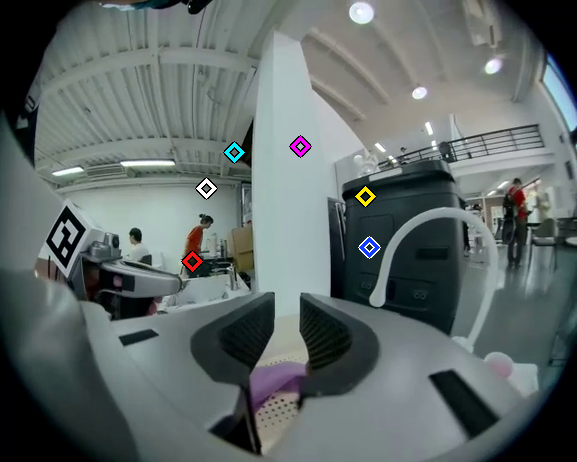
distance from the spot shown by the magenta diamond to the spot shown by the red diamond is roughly 147 centimetres
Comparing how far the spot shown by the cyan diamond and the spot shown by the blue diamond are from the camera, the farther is the spot shown by the cyan diamond.
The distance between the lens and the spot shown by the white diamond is 329 centimetres.
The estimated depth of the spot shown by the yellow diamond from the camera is 56 centimetres.
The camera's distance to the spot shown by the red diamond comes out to 124 centimetres.
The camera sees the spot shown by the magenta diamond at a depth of 48 centimetres.
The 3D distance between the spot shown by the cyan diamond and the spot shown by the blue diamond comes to 284 centimetres.
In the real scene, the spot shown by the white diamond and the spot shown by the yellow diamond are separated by 389 centimetres, point to point.
